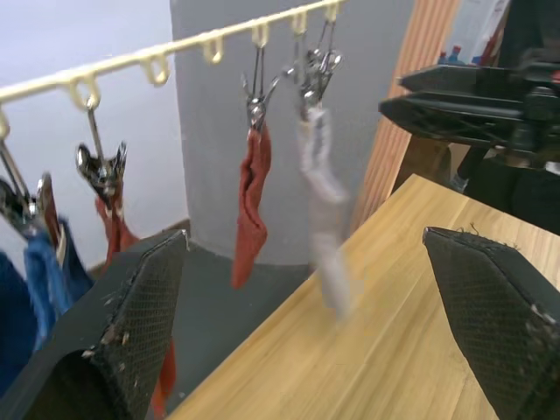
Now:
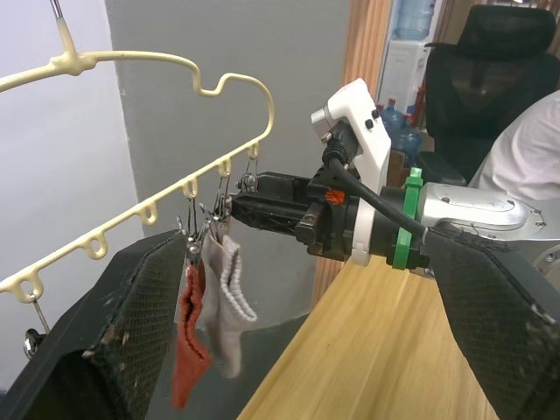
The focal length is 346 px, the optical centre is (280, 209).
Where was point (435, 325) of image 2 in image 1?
hidden
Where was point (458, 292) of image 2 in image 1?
on the gripper
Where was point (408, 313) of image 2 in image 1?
hidden
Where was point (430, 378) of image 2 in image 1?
hidden
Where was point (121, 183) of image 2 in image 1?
[165, 102]
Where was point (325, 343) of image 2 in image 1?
[363, 264]
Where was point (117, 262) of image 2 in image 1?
on the gripper
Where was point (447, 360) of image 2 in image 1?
hidden
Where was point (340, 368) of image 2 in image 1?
[377, 289]
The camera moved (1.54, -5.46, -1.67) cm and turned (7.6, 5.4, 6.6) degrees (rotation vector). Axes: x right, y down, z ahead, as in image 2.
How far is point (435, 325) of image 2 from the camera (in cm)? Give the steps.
Same point in image 1: hidden, so can't triangulate
Depth by eye ~ 45.5 cm
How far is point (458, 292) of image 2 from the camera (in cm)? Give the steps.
Same point in image 1: it moves with the camera, so can't triangulate
Depth by eye ~ 8.6 cm
